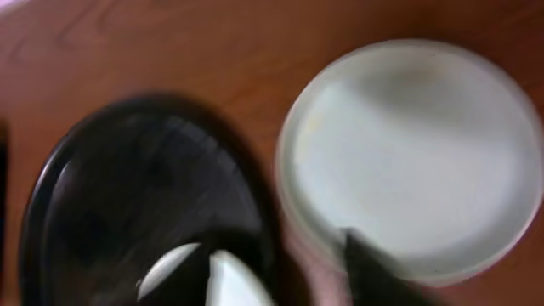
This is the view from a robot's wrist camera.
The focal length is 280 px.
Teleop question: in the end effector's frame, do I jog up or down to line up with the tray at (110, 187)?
Down.

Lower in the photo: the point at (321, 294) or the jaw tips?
The point at (321, 294).

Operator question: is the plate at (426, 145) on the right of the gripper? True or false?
True.

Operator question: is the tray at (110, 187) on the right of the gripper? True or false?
False.

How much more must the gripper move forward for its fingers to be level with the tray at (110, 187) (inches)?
~8.7in.

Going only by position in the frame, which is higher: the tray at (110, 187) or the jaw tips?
The tray at (110, 187).

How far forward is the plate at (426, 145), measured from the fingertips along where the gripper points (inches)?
~5.3in.

